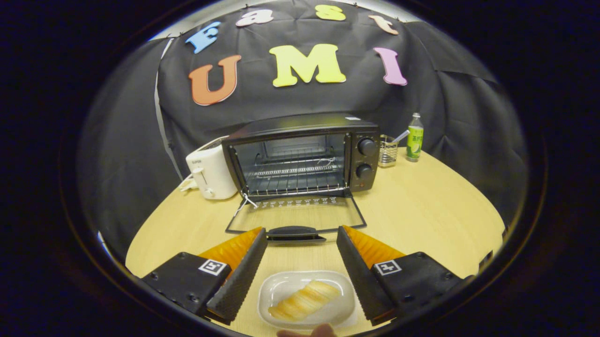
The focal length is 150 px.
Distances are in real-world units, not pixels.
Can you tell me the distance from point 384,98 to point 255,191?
2.502ft

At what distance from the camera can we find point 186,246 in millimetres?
248

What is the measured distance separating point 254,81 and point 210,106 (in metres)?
0.266

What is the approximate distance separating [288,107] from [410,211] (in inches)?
25.64

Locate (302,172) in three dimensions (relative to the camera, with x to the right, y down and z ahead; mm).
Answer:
(-3, -8, 427)

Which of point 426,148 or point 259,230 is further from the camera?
point 426,148

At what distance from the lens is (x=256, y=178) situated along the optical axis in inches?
16.47

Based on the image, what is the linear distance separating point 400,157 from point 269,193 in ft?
1.669

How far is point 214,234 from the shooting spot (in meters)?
0.290

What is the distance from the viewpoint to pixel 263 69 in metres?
0.537

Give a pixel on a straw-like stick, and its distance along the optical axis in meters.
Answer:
(402, 136), 0.408 meters

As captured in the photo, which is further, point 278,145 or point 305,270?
point 278,145

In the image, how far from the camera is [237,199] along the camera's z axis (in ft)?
1.314

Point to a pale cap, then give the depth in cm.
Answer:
(416, 115), 40.1 cm

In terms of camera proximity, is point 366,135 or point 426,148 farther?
point 426,148

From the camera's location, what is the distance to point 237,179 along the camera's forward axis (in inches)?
13.19

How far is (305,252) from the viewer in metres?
0.242

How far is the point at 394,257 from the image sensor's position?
0.077 meters

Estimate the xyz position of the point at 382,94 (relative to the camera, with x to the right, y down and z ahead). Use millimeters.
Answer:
(395, -463, 596)
